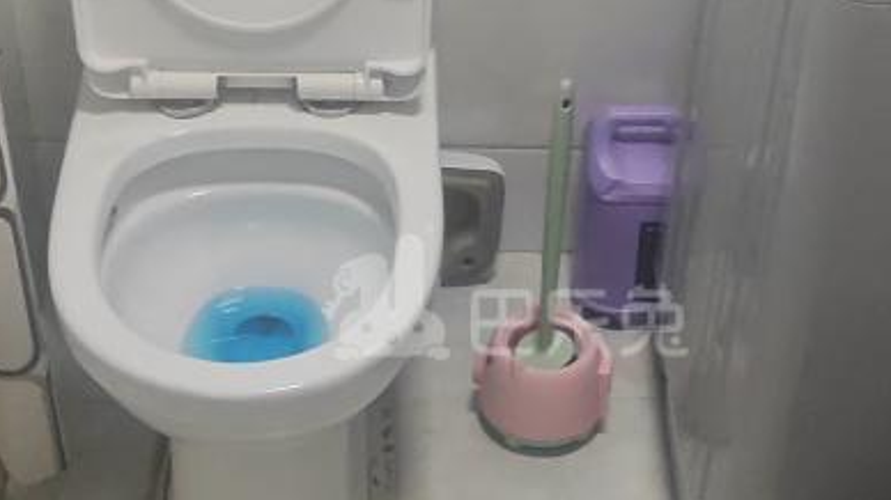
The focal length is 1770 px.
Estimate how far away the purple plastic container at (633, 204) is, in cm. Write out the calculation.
Edges: (636, 105), (613, 329)
Physical size ≈ 26.1 cm
Size in the image = √((636 - 613)² + (329 - 105)²) = 225 px
Depth = focal length · physical size / size in the image = 1770 · 26.1 / 225 = 205.3 cm
